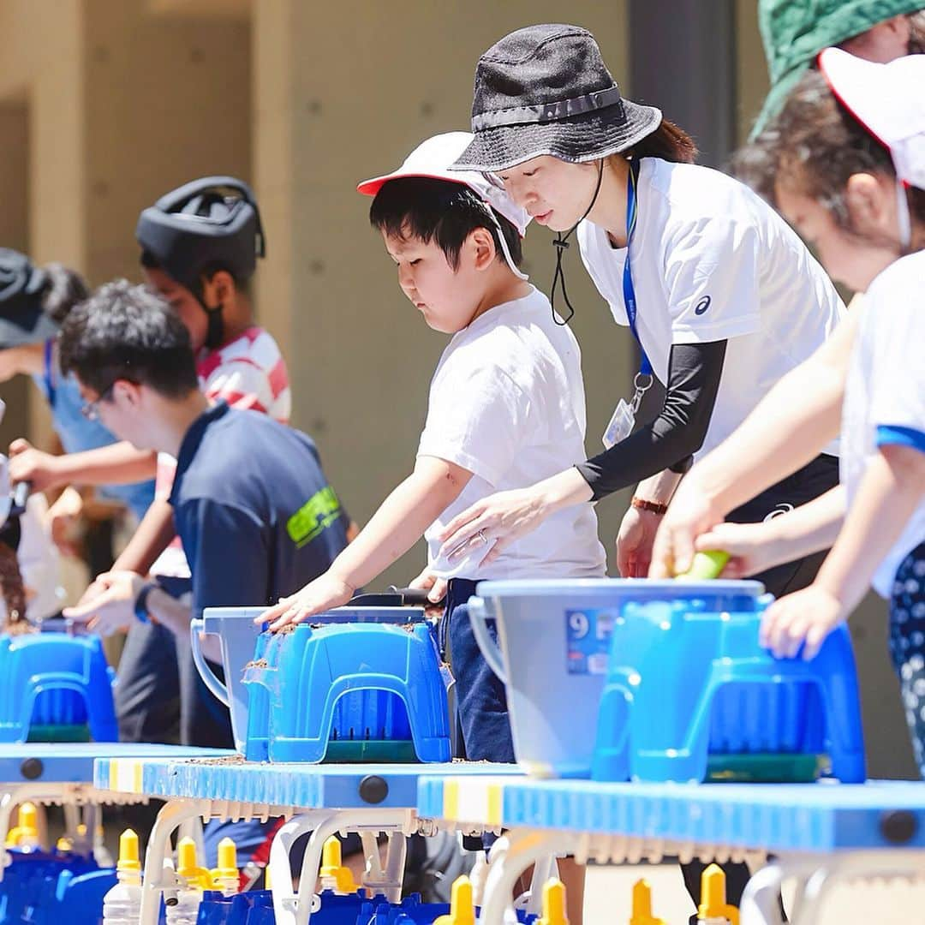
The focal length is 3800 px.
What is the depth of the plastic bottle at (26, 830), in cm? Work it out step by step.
Endpoints: (25, 803), (25, 851)
True span ≈ 10.3 cm
Span in the image = 851 - 803 = 48 px
Depth = focal length · true span / span in the image = 3800 · 10.3 / 48 = 815.4 cm
